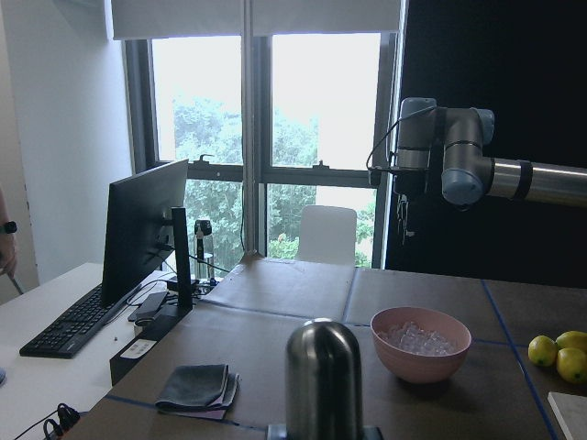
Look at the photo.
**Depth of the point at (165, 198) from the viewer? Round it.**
1.30 m.

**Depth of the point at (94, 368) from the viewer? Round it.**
1.04 m.

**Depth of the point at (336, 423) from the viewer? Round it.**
0.13 m.

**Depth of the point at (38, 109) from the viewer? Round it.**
2.11 m.

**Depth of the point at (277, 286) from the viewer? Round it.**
1.30 m.

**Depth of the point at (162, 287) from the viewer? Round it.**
1.49 m.

